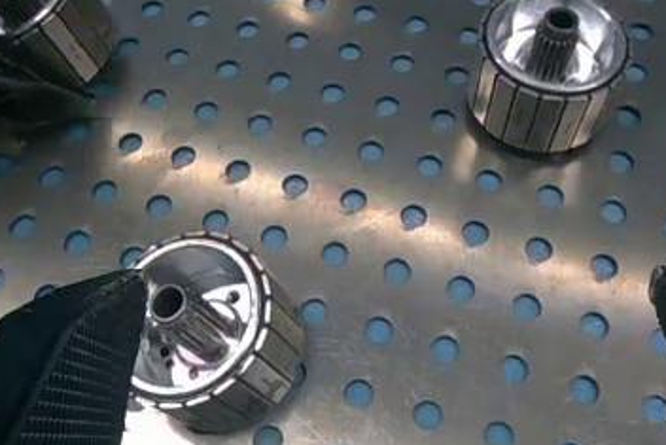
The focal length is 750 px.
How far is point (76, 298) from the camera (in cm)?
8.5
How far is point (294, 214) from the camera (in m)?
0.192
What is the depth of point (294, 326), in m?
0.161
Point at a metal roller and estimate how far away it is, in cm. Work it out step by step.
Location: (557, 52)
Edge pixels: (482, 57), (618, 83)
Apparent size = √((618 - 482)² + (83 - 57)²) = 138 px
Real size ≈ 3.2 cm
Distance from the camera = focal length · real size / apparent size = 750 · 3.2 / 138 = 17.4 cm
